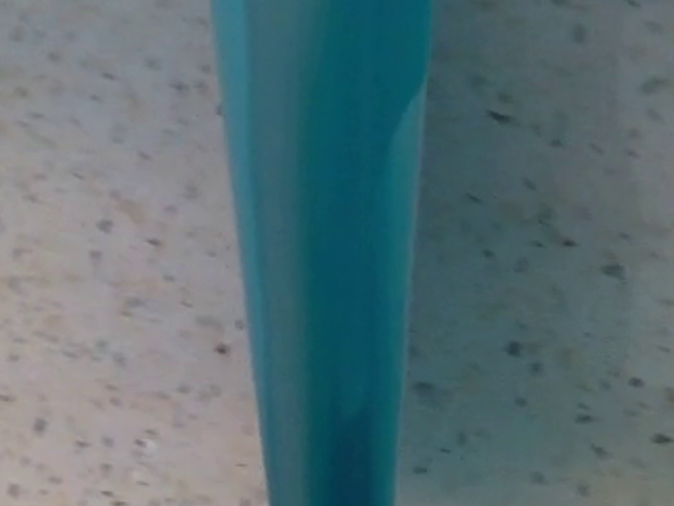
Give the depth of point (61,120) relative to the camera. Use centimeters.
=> As far as I can tell, point (61,120) is 17.8 cm from the camera.
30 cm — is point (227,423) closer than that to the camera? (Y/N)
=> Y
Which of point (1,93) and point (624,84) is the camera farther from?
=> Between point (1,93) and point (624,84), the more distant from the lens is point (1,93).
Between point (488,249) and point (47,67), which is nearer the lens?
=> Between point (47,67) and point (488,249), the one more in the foreground is point (488,249).
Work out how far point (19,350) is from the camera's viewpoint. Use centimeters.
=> The distance from the camera to point (19,350) is 18.4 cm.
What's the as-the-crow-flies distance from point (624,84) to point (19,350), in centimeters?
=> The Euclidean distance from point (624,84) to point (19,350) measures 13.8 cm.
